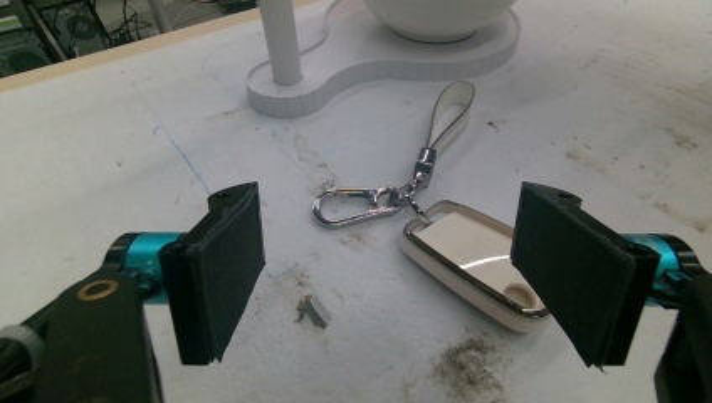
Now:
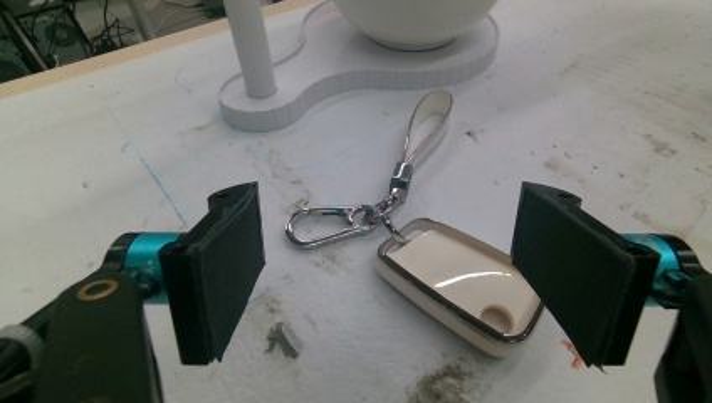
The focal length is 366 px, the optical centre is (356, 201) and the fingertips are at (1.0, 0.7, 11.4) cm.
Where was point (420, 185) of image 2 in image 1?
[443, 171]
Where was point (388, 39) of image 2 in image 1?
[411, 31]
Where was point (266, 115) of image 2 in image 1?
[292, 101]
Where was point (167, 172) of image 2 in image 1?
[196, 153]
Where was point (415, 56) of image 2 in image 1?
[437, 48]
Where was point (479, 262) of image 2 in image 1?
[502, 243]
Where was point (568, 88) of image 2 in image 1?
[589, 81]
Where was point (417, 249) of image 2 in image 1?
[441, 229]
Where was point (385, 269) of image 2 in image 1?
[410, 248]
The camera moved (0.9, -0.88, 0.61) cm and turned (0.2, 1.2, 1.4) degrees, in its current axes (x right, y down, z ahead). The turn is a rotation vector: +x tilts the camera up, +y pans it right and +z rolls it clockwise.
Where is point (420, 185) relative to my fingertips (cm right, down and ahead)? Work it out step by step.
Match in image 1: (443, 171)
Lens distortion: small
With the camera's turn undone = (443, 171) rotated by (-0.2, -1.2, -1.4) degrees = (434, 170)
Disparity in y = 170 - 185 = -15 px
Pixels from centre = 170 - 201 = -31 px
Depth = (focal length * move down - pixels from centre * move ahead) / disparity = (366 * (-0.88) - (-31) * 0.61) / (-15) = (-322.08 - (-18.91)) / (-15) = -303.17 / (-15) = 20.2 cm
Right of the camera = (x - centre x) * depth / focal length = (420 - 356) * 20.2 / 366 = 3.5 cm
Down from the camera = (y - centre y) * depth / focal length = (185 - 201) * 20.2 / 366 = -0.9 cm
Offset = (right, down, depth) - fingertips = (3.5, -0.9, 20.2) - (1.0, 0.7, 11.4) = (2.5, -1.6, 8.8) cm
Between the fingers? no
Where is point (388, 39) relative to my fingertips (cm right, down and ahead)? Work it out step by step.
Match in image 1: (411, 31)
Lens distortion: small
With the camera's turn undone = (411, 31) rotated by (-0.2, -1.2, -1.4) degrees = (399, 32)
Disparity in x = 399 - 388 = 11 px
Pixels from centre = 399 - 356 = 43 px
Depth = (focal length * move right - pixels from centre * move ahead) / disparity = (366 * 0.9 - 43 * 0.61) / 11 = (329.4 - 26.23) / 11 = 303.17 / 11 = 27.6 cm
Right of the camera: about 2.5 cm
Down from the camera: about -12.3 cm
Offset = (right, down, depth) - fingertips = (2.5, -12.3, 27.6) - (1.0, 0.7, 11.4) = (1.5, -13.0, 16.2) cm
Between the fingers? no
